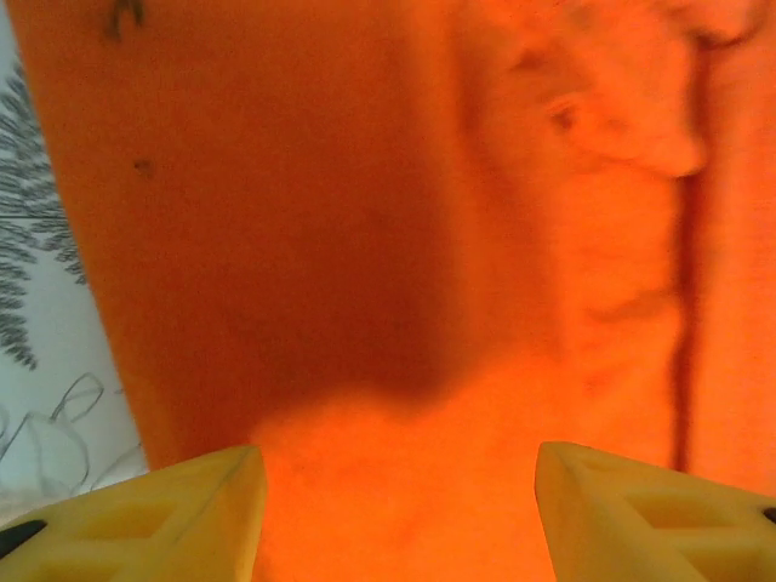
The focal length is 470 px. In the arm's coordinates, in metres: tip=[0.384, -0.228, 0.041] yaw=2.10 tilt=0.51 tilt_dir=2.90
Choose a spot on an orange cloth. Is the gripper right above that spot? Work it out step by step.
Orange cloth: at (376, 229)
Spot straight below the gripper: (373, 432)
Gap right in the image ≈ 0.002 m
Gap up in the image ≈ 0.046 m
Image right, in the arm's axes = (cos(yaw), sin(yaw)) = (cos(2.10), sin(2.10)) = (-0.505, 0.863)
Image up, in the arm's axes = (-sin(yaw), cos(yaw)) = (-0.863, -0.505)
Move = gap right × image right + gap up × image up = 0.002 × (-0.505, 0.863) + 0.046 × (-0.863, -0.505) = (-0.041, -0.022) m
Target = tip + move = (0.384, -0.228) + (-0.041, -0.022) = (0.343, -0.250) m
Length of the move = √((-0.041)² + (-0.022)²) = 0.047 m
Lined up (within 0.02 m)? 0.047 ≥ 0.02, so no
